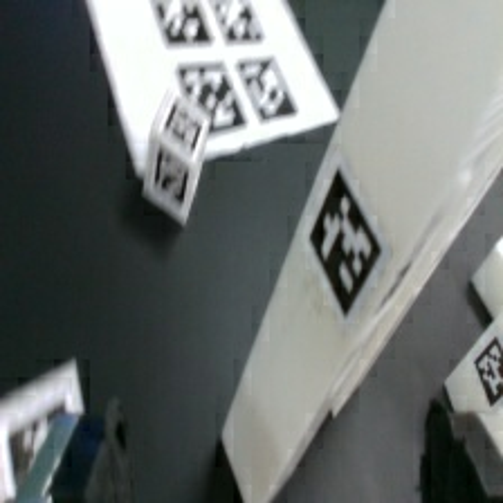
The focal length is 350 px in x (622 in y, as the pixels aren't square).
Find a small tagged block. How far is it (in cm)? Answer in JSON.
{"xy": [178, 135], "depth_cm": 22.1}
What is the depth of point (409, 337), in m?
0.28
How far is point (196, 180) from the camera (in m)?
0.24
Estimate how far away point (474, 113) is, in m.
0.08
